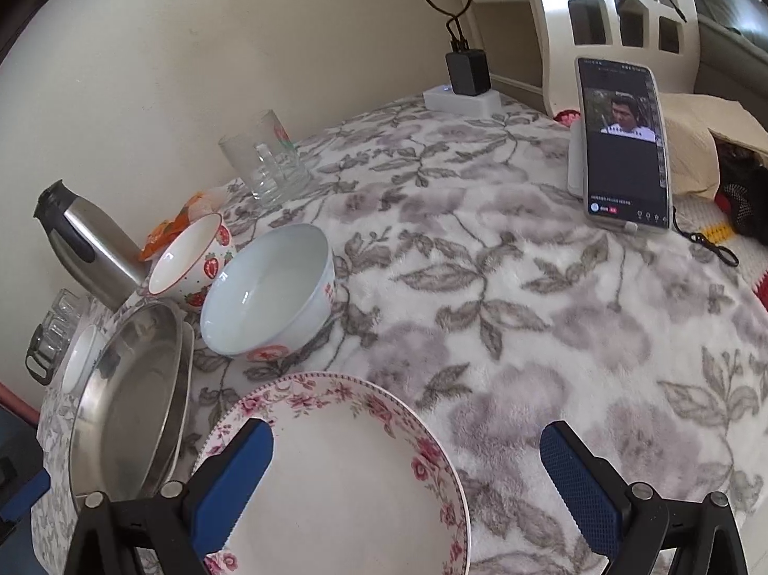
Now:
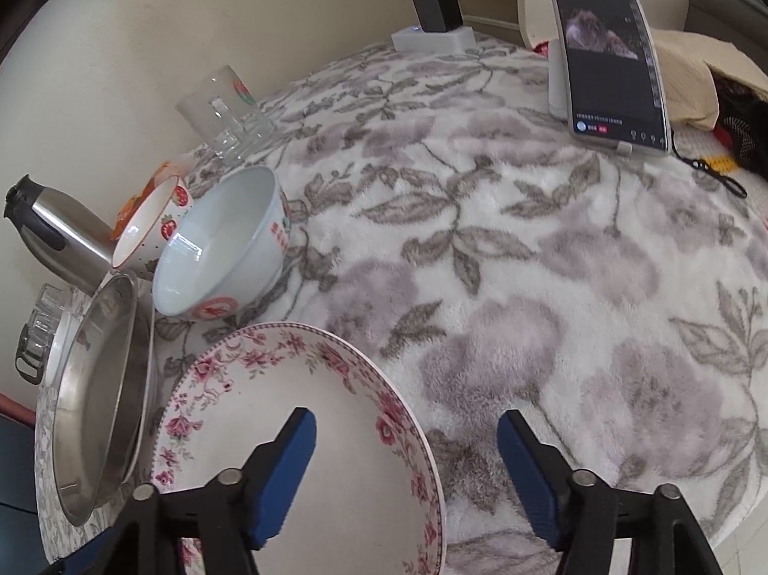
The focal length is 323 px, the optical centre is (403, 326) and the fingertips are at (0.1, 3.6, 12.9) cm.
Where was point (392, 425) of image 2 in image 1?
[427, 464]
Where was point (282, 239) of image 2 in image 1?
[332, 297]
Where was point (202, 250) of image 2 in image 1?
[248, 293]
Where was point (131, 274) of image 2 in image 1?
[171, 304]
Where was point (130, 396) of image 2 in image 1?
[171, 421]
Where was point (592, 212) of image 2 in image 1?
[599, 289]
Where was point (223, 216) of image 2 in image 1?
[269, 265]
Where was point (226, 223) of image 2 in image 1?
[272, 272]
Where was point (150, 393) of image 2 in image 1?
[186, 418]
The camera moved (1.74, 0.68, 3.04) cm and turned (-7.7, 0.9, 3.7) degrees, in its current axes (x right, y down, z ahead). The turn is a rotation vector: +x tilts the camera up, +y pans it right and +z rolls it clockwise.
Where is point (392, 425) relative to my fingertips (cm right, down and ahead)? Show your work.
Same point in image 1: (427, 464)
Lens distortion: small
With the camera's turn undone = (427, 464) rotated by (7.7, -0.9, -3.7) degrees = (428, 414)
Parallax in x = 428 - 392 = 36 px
Pixels from centre = 428 - 403 = 25 px
Depth = (focal length * move right - pixels from centre * move ahead) / parallax = (323 * 1.74 - 25 * 3.04) / 36 = (562.02 - 76) / 36 = 486.02 / 36 = 13.5 cm
Right of the camera ≈ -0.5 cm
Down from the camera ≈ 4.3 cm
From the fingertips = (right, down, depth) - fingertips = (-0.5, 4.3, 13.5) - (0.1, 3.6, 12.9) = (-0.6, 0.7, 0.6) cm
Is that point where the fingertips would close? yes
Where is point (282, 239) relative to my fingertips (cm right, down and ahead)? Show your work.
Same point in image 1: (332, 297)
Lens distortion: too large to triangulate
Depth by eye ≈ 16.6 cm
Right of the camera ≈ -6.7 cm
Down from the camera ≈ -4.9 cm
From the fingertips = (right, down, depth) - fingertips = (-6.7, -4.9, 16.6) - (0.1, 3.6, 12.9) = (-6.8, -8.5, 3.7) cm
Is that point where the fingertips would close? no
